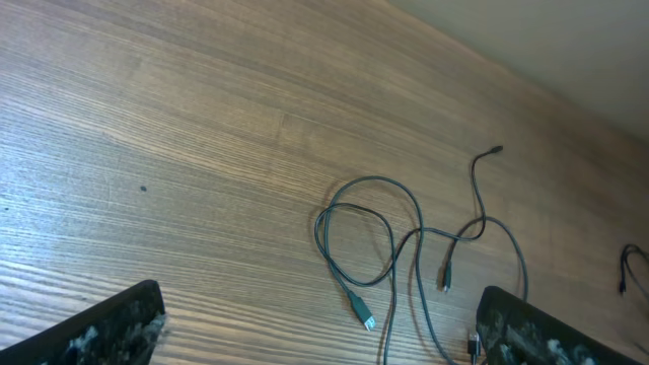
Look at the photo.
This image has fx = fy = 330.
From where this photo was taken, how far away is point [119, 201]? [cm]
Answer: Approx. 30.2 centimetres.
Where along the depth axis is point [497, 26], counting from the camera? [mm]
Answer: Approx. 584 millimetres.
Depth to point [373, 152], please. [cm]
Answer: Approx. 44.4 centimetres.
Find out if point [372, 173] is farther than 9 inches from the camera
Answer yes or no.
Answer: Yes.
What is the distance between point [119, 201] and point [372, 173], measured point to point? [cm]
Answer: Approx. 28.6 centimetres.
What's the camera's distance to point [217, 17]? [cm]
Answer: Approx. 40.7 centimetres.
